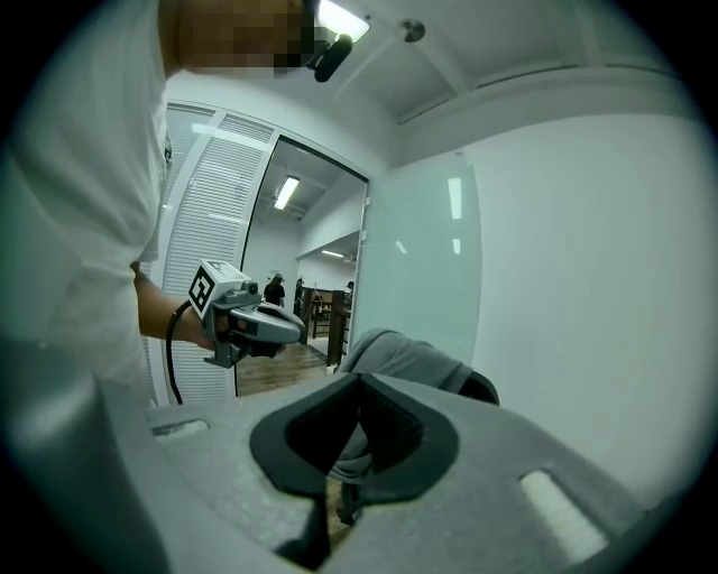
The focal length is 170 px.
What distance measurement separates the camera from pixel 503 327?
0.842 meters

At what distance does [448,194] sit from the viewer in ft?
3.682

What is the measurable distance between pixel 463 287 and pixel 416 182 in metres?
0.983

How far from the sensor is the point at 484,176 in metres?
0.967

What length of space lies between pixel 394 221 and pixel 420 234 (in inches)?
11.48

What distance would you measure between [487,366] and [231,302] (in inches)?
50.63

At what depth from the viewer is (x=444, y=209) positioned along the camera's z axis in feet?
3.724

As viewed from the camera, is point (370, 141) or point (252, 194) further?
point (370, 141)

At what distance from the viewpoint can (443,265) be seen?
1.115 meters

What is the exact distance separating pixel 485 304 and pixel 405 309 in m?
0.563

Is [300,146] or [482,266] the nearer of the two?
[482,266]

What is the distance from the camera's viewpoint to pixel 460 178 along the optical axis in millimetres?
1060

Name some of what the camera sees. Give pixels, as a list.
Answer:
- cloth (404, 357)

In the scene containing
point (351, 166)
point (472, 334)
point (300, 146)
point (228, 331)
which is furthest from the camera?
point (351, 166)

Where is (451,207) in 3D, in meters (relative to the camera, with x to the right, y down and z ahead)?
(0.670, -0.584, 1.103)

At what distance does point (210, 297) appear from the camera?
197mm

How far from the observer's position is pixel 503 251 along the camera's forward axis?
88.3 cm

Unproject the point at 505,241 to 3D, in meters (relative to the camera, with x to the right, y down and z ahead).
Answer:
(0.928, -0.290, 0.876)
